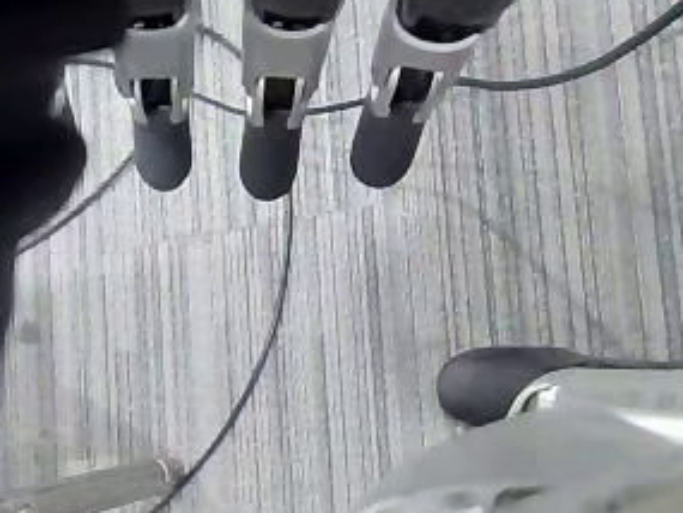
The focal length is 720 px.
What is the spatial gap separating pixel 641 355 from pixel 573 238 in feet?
0.345

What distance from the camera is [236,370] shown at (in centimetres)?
71.3

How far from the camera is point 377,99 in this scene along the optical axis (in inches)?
6.03

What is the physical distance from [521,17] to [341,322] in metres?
0.303

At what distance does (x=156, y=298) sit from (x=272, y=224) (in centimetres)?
14.7

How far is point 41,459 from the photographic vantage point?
76.1cm

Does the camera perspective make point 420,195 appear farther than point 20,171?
Yes

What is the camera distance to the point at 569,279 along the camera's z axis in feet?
2.129

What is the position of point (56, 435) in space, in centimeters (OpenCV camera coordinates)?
(-31.8, 20.1, 76.0)

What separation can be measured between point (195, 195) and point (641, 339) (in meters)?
0.420

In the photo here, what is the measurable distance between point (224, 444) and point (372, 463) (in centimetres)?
14.9

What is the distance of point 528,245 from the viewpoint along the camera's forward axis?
26.04 inches

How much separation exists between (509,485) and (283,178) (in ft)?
0.432

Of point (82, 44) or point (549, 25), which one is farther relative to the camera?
point (549, 25)

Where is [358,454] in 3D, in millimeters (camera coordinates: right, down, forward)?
(15, 181, 669)

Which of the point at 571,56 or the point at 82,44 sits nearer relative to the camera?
the point at 82,44

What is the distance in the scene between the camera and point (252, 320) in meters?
0.716

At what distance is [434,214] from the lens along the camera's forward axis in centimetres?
68.7

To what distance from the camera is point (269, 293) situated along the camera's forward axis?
0.715 meters

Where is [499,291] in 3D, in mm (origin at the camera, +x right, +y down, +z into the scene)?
(129, 31, 661)

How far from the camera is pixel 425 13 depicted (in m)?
0.117
